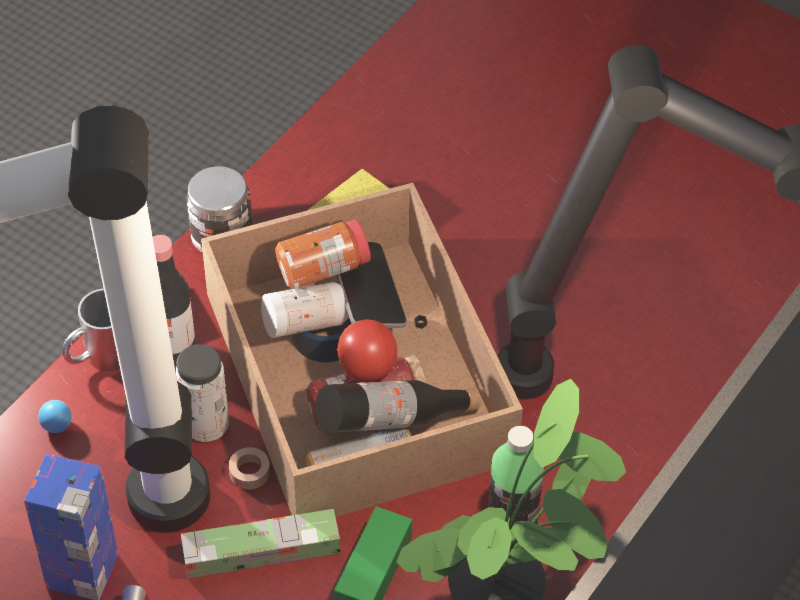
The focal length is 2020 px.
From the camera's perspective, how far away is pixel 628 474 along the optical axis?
2.604 m

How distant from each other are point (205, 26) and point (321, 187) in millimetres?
1509

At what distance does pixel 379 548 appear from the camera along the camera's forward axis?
2.480 meters

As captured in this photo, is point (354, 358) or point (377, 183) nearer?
point (354, 358)

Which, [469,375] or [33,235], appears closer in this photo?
[469,375]

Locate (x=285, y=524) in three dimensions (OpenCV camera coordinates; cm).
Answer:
(-14.3, 28.0, 251.2)

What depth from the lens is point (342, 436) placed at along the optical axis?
263.4 centimetres

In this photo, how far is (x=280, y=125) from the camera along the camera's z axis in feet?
13.597

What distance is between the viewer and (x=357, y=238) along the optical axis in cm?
265.4

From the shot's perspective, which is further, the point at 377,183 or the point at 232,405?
the point at 377,183

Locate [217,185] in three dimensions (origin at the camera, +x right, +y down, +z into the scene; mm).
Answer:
(-251, -157, 2771)

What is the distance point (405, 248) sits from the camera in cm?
283.2

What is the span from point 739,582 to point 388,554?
819mm

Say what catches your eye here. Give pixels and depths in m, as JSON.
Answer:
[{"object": "box", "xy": [72, 526], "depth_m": 2.353}, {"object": "jar", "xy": [322, 253], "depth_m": 2.643}]

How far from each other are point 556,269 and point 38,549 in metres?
0.714

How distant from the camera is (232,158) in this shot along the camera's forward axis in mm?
4087

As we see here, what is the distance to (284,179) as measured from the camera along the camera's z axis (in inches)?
114.75

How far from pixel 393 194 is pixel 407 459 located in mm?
412
